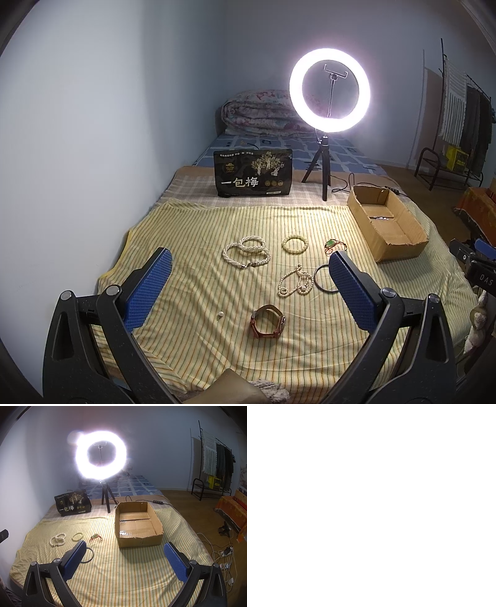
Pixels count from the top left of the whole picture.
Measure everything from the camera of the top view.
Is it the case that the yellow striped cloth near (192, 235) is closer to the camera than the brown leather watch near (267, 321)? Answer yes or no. no
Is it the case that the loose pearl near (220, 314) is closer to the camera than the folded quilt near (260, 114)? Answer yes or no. yes
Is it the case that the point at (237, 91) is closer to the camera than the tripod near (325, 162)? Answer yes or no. no
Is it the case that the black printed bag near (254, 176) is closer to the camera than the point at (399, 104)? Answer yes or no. yes
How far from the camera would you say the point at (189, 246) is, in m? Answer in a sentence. The z-distance from the camera to the point at (189, 246) is 0.418 metres.
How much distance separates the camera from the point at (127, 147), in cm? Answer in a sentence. The range from the camera to the point at (127, 147) is 41.7 centimetres.
